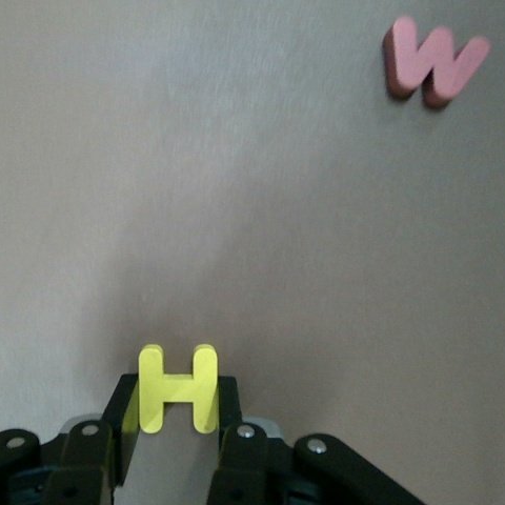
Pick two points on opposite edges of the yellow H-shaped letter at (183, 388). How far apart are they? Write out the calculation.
Real span ~ 2.9 cm
Opposite edges: (139, 388), (217, 388)
Span in the image = 217 - 139 = 78 px
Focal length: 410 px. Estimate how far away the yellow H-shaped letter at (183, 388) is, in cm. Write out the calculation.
Depth = focal length * real span / span in the image = 410 * 2.9 / 78 = 15.2 cm
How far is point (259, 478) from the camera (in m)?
0.090
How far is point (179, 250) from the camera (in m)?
0.157
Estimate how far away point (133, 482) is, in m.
0.161
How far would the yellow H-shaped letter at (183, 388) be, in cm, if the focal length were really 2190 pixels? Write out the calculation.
Depth = focal length * real span / span in the image = 2190 * 2.9 / 78 = 81.4 cm
